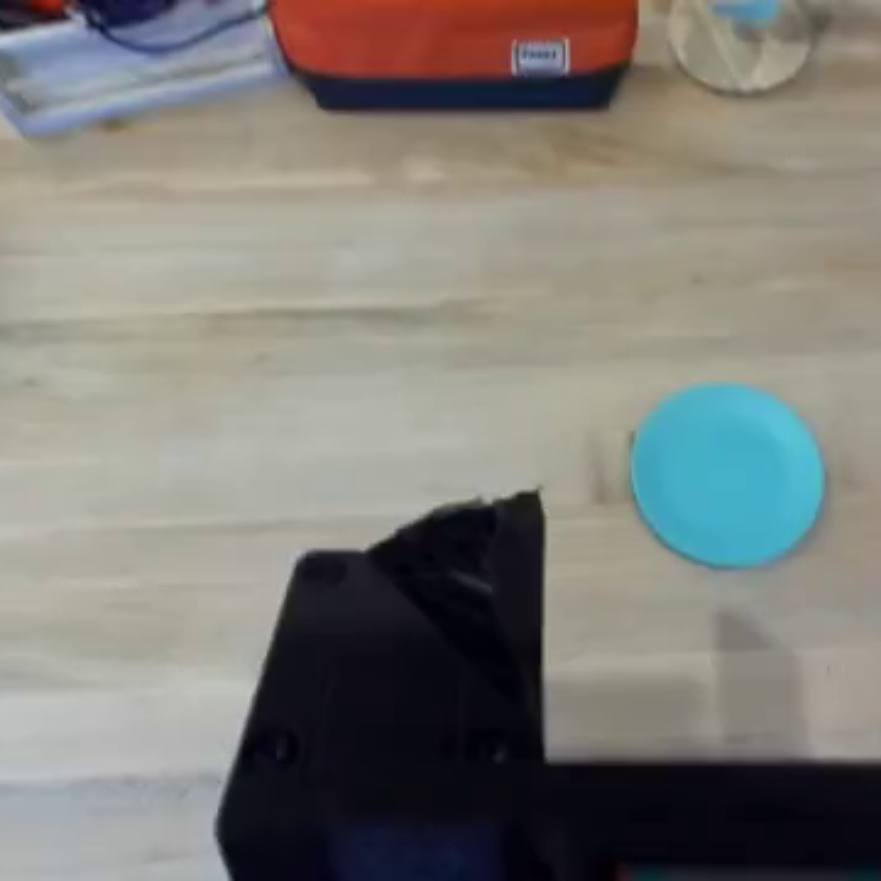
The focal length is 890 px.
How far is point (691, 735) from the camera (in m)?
0.495
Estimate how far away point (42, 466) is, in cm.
53.2
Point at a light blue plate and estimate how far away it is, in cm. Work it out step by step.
Position in the image: (728, 461)
Edge pixels: (632, 475), (823, 475)
Size in the image = 823 - 632 = 191 px
Actual size ≈ 11.4 cm
Depth = focal length · actual size / size in the image = 890 · 11.4 / 191 = 53.1 cm
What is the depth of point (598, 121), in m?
0.615
